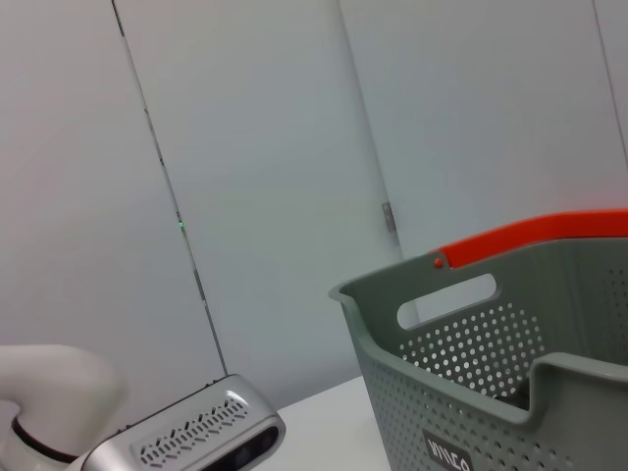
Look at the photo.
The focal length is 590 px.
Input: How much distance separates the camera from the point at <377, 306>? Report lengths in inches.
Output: 21.5 inches
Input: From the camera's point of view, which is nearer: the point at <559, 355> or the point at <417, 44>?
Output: the point at <559, 355>
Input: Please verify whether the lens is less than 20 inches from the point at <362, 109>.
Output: no
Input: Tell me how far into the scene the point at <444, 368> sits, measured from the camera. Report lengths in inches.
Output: 22.3 inches
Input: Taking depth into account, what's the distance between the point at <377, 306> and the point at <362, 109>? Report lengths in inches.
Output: 16.2 inches
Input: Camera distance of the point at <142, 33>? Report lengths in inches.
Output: 31.5 inches
